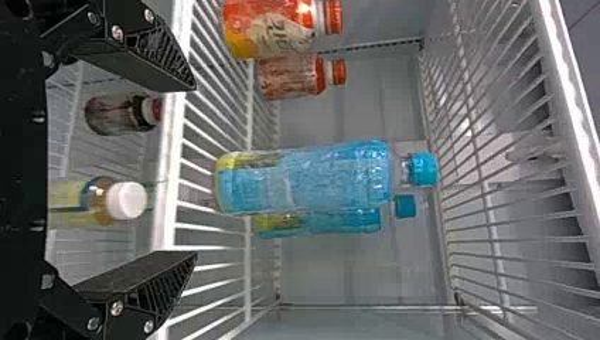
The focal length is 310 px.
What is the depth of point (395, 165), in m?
0.278
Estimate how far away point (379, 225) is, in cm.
37.9
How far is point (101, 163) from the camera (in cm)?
54.1
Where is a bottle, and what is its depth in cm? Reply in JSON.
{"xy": [273, 27], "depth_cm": 32.1}
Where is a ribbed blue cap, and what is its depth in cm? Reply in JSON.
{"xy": [423, 162], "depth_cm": 28.0}
